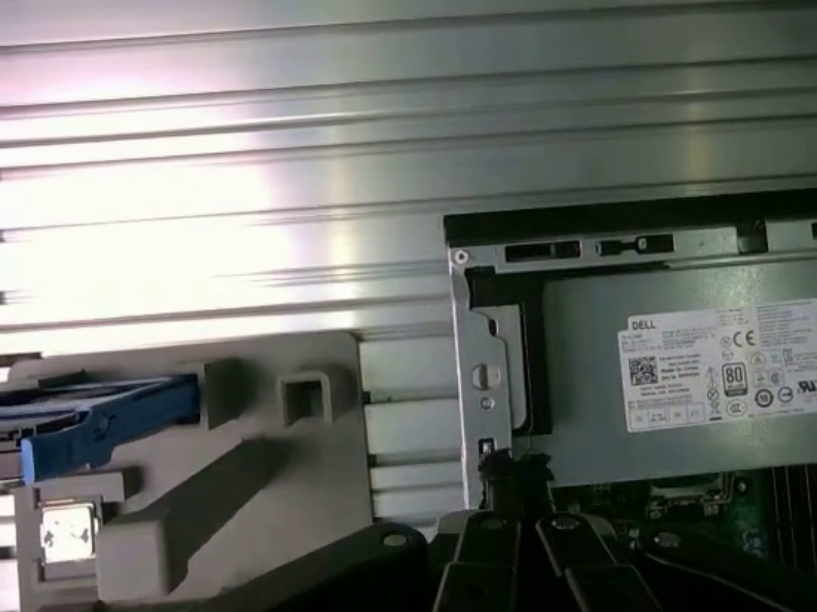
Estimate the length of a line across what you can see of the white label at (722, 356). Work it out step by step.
Real span ~ 4.1 cm
Opposite edges: (717, 310), (729, 420)
Span in pixels = sqrt((729 - 717)**2 + (420 - 310)**2) = 111 px
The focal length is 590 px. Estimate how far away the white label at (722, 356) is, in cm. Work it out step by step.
Depth = focal length * real span / span in pixels = 590 * 4.1 / 111 = 21.8 cm
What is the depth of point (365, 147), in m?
0.376
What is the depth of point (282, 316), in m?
0.371
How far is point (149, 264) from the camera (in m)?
0.371
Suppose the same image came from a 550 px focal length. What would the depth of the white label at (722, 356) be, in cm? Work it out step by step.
Depth = focal length * real span / span in pixels = 550 * 4.1 / 111 = 20.3 cm
